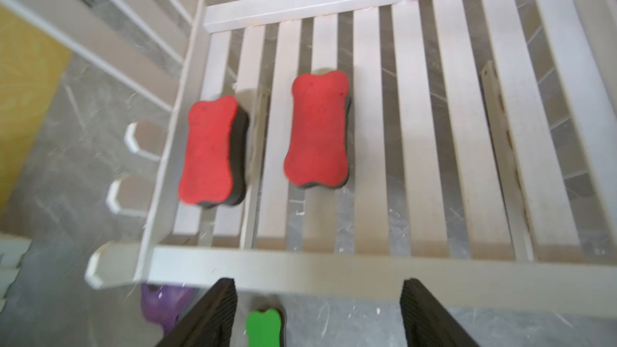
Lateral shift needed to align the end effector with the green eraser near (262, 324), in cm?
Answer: Left 5.4cm.
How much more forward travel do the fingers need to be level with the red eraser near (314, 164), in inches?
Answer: Approx. 2.4in.
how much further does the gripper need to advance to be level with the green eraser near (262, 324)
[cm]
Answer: Approx. 8.4cm.
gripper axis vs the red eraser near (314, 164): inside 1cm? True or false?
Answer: False.
